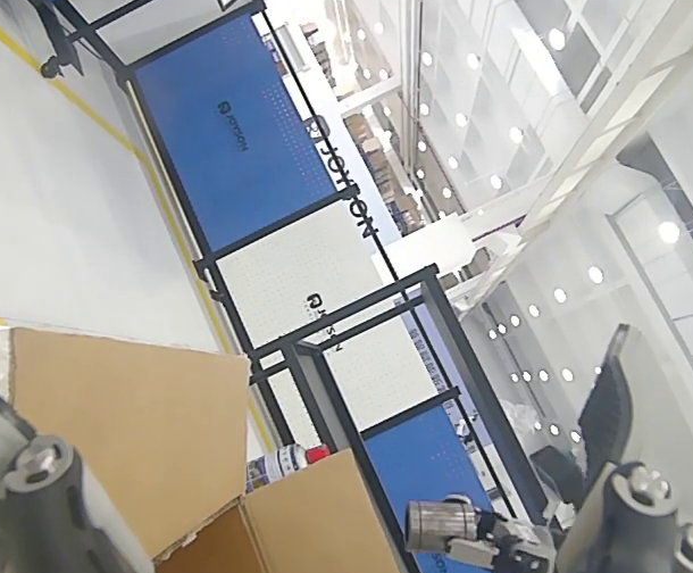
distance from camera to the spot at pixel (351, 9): 6.29 meters
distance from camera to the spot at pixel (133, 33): 3.72 meters
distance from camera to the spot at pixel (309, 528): 0.48 meters
